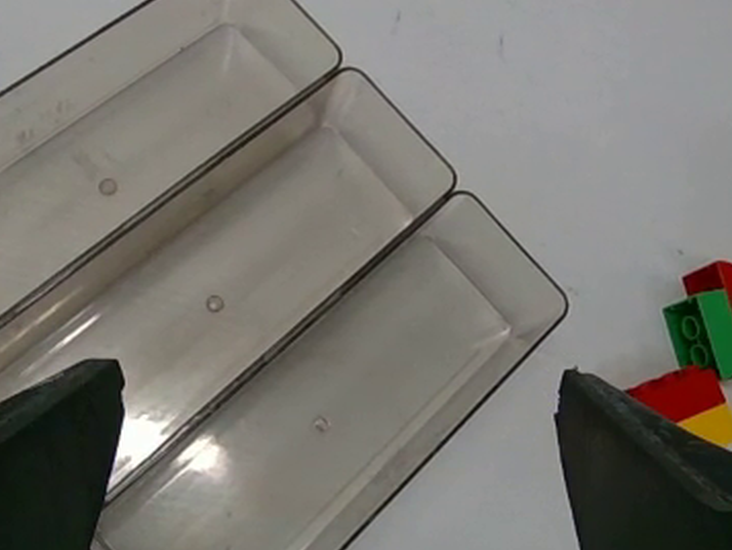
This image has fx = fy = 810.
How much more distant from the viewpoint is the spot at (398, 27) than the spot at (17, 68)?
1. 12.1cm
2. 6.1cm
2
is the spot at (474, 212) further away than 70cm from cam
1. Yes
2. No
2
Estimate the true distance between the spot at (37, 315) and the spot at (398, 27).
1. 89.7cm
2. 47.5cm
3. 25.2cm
3
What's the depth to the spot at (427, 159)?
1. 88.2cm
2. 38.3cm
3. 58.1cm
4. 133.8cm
2
